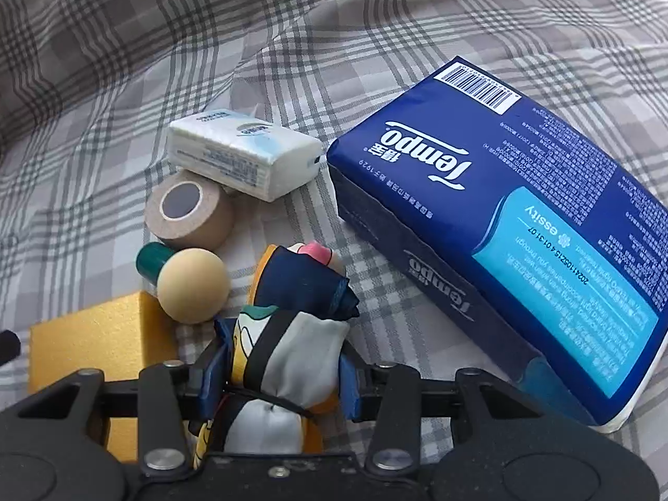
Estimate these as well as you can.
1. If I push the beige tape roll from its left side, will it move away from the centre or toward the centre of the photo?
toward the centre
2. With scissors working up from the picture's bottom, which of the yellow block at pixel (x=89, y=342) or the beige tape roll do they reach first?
the yellow block
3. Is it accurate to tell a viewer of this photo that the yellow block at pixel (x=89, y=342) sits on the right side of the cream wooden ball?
no
